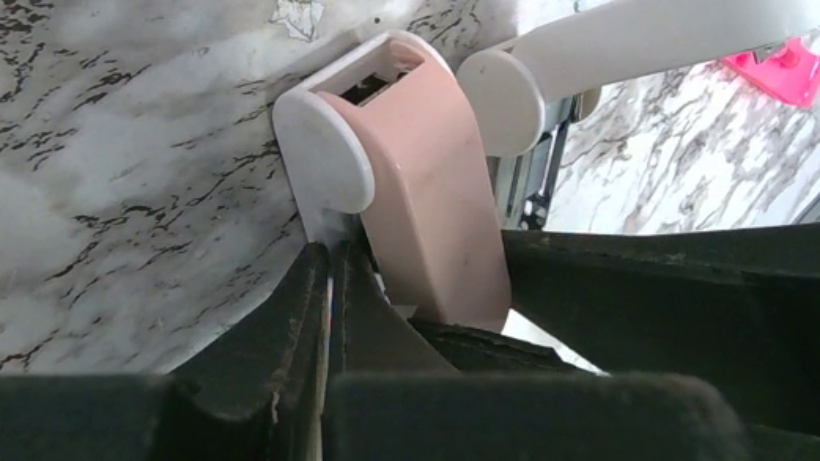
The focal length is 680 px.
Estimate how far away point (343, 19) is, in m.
0.137
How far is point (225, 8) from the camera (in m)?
0.118
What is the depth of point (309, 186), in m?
0.134
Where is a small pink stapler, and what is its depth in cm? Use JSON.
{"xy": [376, 121], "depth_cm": 11.4}
